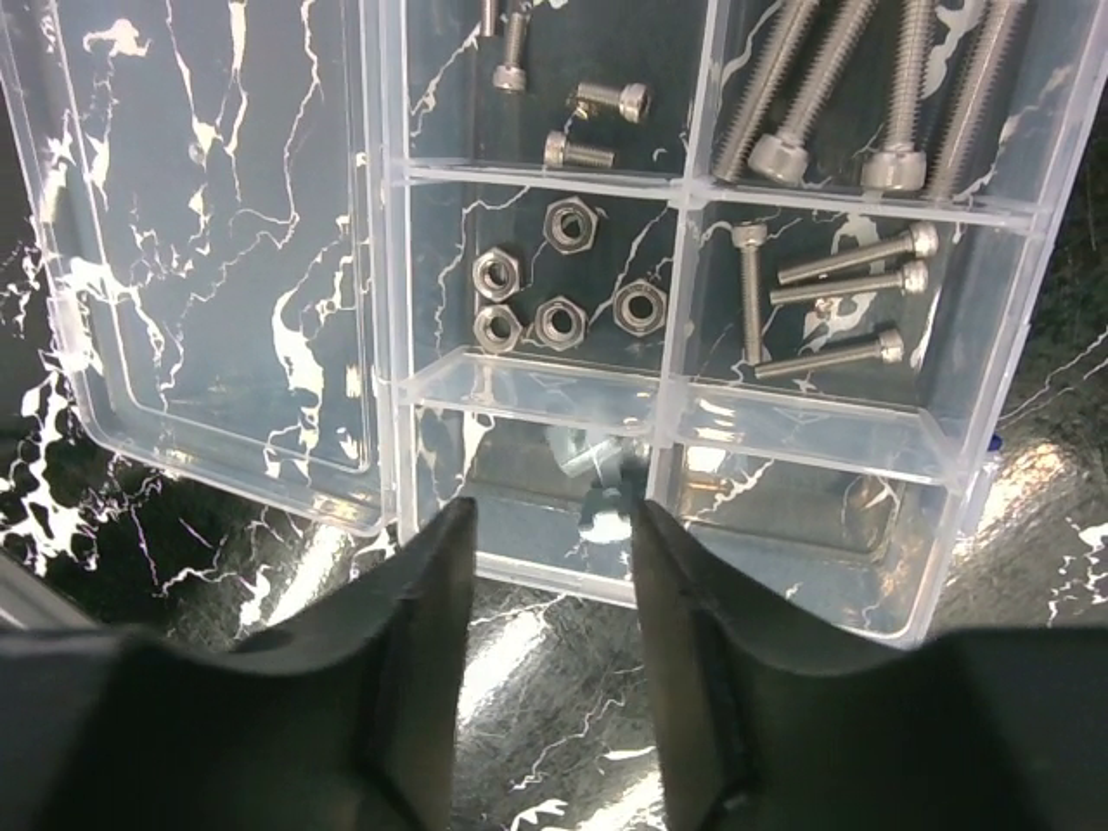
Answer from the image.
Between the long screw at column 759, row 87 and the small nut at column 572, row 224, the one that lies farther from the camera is the small nut.
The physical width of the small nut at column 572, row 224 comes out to 1.4 centimetres.
